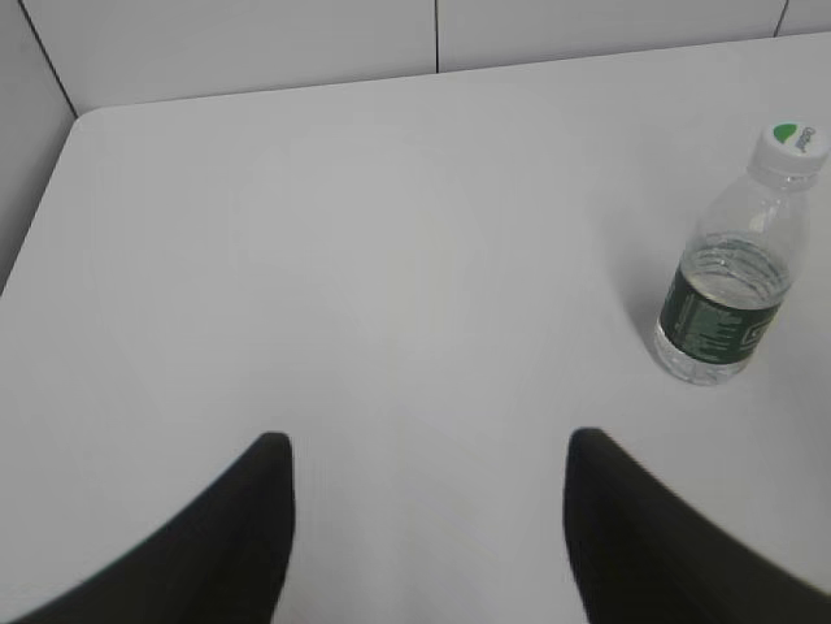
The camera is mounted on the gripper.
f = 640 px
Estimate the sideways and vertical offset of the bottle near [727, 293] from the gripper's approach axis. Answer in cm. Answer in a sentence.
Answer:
Shift 16.7 centimetres right and 5.1 centimetres down.
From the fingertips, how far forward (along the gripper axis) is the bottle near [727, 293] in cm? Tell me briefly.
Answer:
Something like 23.2 centimetres.
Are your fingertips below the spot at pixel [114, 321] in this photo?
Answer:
Yes.
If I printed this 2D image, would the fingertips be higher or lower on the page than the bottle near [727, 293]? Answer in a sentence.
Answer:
The fingertips are lower in the 2D image.
